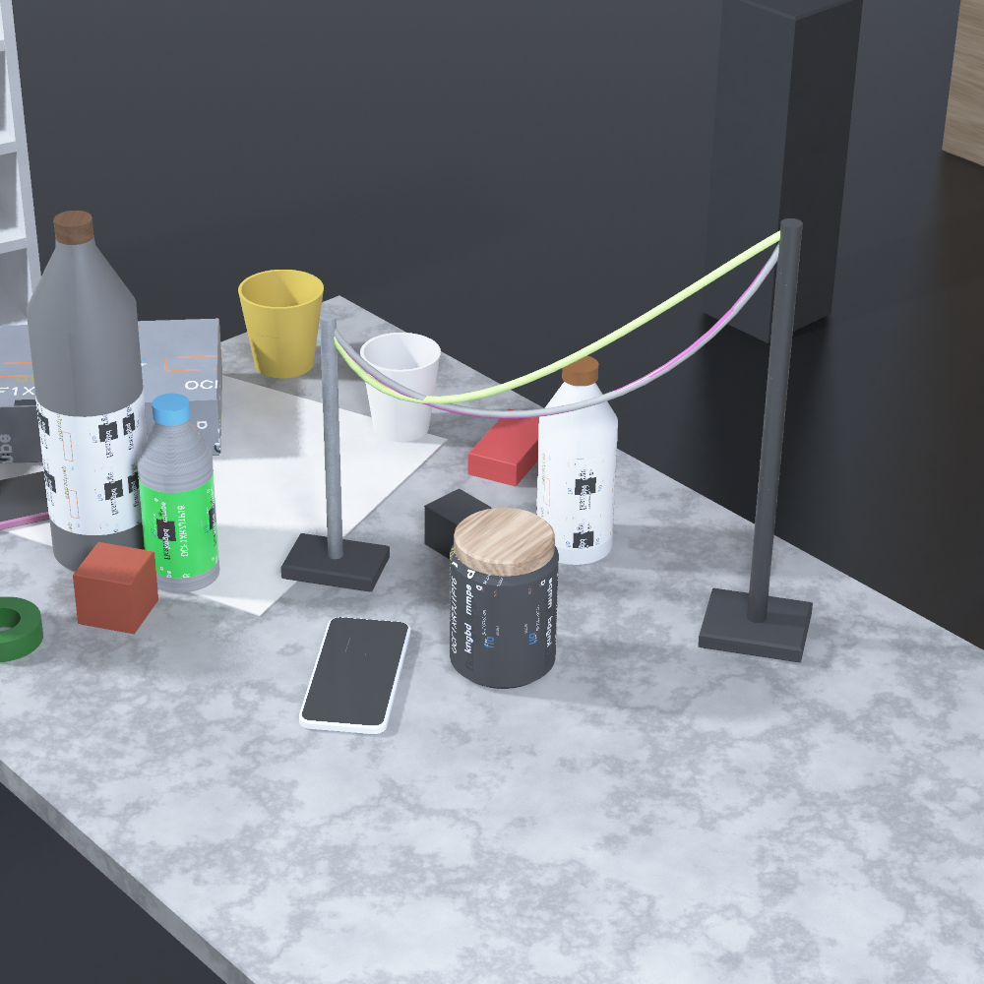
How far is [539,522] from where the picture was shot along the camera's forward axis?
1.778m

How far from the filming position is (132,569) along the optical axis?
1.847 meters

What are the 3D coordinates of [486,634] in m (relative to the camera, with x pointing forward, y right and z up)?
(1.767, -0.004, -0.110)

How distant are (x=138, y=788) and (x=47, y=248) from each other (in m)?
2.509

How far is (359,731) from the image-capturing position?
5.735 feet

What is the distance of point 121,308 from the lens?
1.819m

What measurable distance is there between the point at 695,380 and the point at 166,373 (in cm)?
170.4

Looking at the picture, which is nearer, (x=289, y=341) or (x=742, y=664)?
(x=742, y=664)

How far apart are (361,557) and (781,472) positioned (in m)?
1.615

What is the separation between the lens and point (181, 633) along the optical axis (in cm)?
185.9

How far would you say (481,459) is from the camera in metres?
2.054

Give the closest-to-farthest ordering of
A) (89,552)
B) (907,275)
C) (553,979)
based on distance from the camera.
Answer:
(553,979)
(89,552)
(907,275)

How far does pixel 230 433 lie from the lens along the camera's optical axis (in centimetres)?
212.4

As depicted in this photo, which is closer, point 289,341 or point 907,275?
point 289,341

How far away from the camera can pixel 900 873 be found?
1623mm

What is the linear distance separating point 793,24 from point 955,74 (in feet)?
3.217

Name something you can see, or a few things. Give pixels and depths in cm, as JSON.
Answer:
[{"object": "bottle", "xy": [178, 499], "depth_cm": 185.6}]

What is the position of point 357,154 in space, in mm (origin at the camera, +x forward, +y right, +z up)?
(4412, -261, 654)
